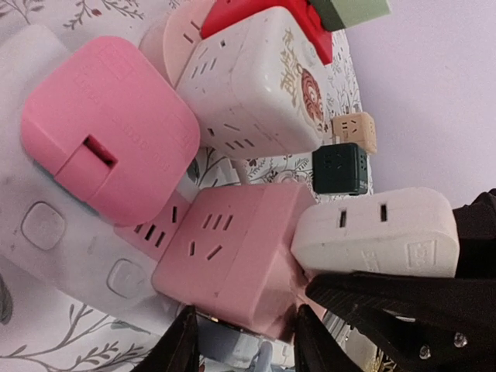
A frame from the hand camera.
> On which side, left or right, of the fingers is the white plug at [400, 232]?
right
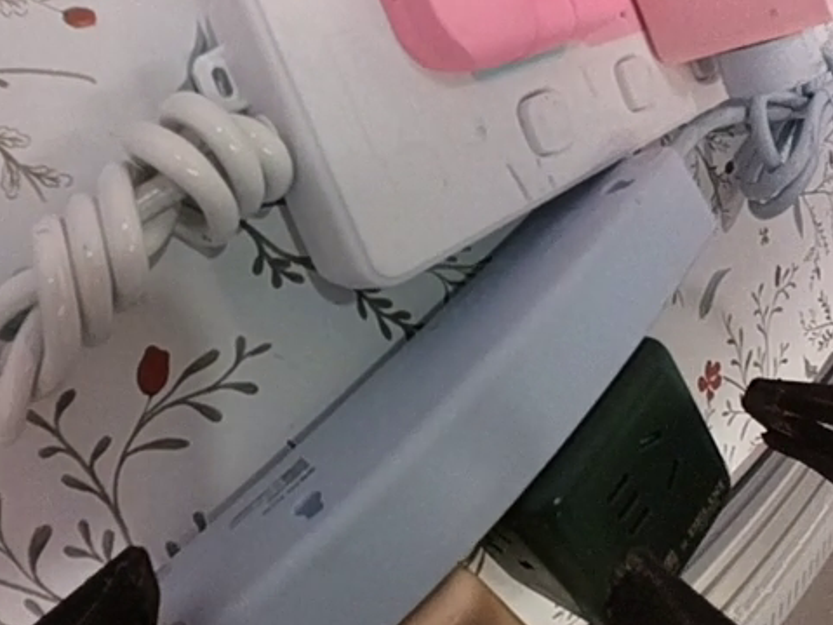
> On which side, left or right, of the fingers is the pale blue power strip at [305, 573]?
left
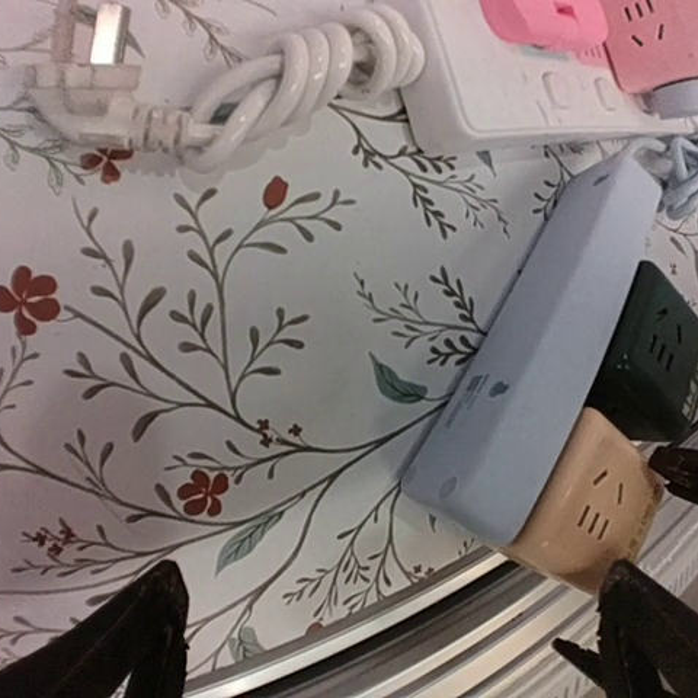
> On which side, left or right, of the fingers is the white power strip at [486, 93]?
right
